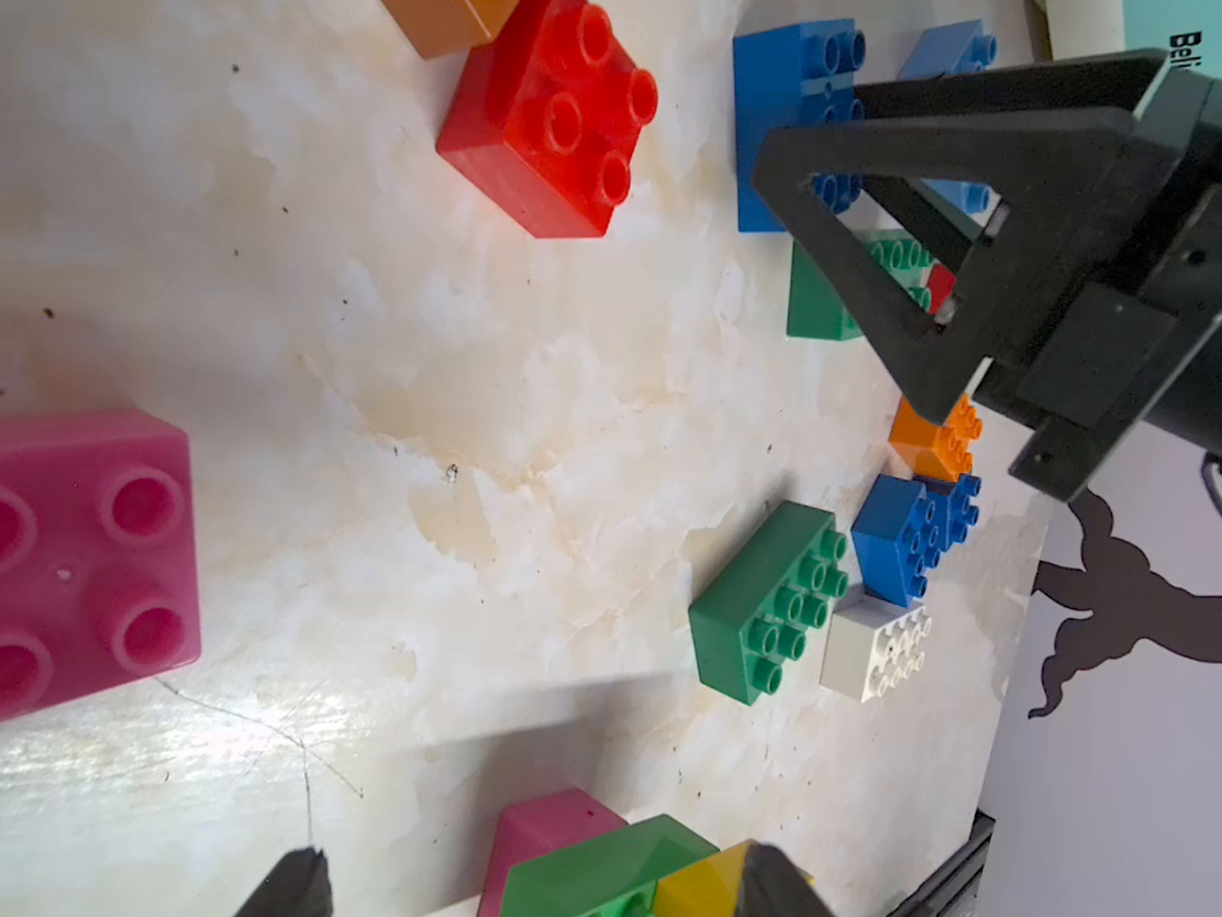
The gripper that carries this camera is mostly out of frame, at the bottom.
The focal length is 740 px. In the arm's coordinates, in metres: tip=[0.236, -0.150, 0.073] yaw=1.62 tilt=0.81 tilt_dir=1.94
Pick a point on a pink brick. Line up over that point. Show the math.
Pink brick: at (37, 566)
Where the gripper would land: (296, 713)
Offset right in the image ≈ -0.040 m
Offset up in the image ≈ 0.043 m
Image right, in the arm's axes = (cos(yaw), sin(yaw)) = (cos(1.62), sin(1.62)) = (-0.049, 0.999)
Image up, in the arm's axes = (-sin(yaw), cos(yaw)) = (-0.999, -0.049)
Move = offset right × image right + offset up × image up = -0.040 × (-0.049, 0.999) + 0.043 × (-0.999, -0.049) = (-0.041, -0.042) m
New position = tip + move = (0.236, -0.150) + (-0.041, -0.042) = (0.195, -0.192) m
Distance to move = √((-0.041)² + (-0.042)²) = 0.059 m
Lined up already (within 0.02 m)? 0.059 ≥ 0.02, so no
